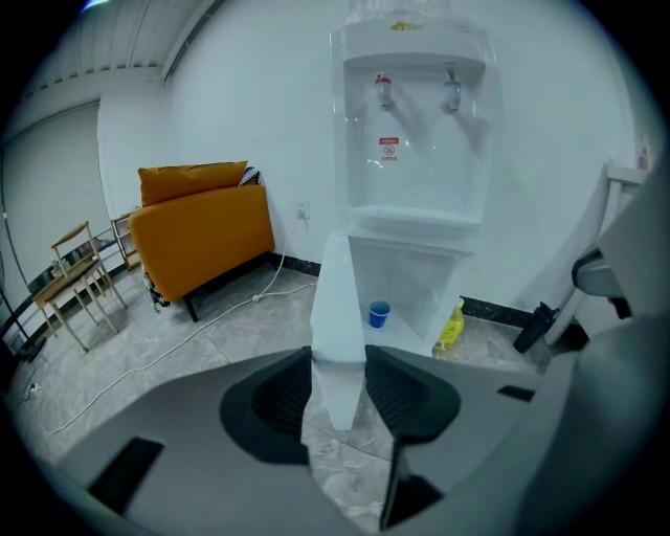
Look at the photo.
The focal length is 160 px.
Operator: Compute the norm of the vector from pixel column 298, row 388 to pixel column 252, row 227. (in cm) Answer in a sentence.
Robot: A string stretched from pixel column 298, row 388 to pixel column 252, row 227 would measure 89 centimetres.
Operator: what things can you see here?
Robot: water dispenser, blue cup, orange couch, wooden chair, yellow bottle or bag, white cable, wall outlet, gripper
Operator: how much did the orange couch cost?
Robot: can't tell from the photo
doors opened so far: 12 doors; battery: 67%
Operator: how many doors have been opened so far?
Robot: 12 doors have been opened so far.
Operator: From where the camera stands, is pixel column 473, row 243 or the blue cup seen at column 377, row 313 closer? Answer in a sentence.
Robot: Looking at pixel column 473, row 243 and the blue cup seen at column 377, row 313, the camera sits closer to pixel column 473, row 243.
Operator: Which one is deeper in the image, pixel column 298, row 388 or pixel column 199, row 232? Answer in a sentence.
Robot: Between pixel column 298, row 388 and pixel column 199, row 232, the one that lies farther from the camera is pixel column 199, row 232.
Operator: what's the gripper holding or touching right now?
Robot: it's gripping the edge of the water dispenser's open white door.
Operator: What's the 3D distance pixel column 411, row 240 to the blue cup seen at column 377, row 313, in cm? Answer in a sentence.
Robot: In the real scene, pixel column 411, row 240 and the blue cup seen at column 377, row 313 are separated by 29 centimetres, point to point.
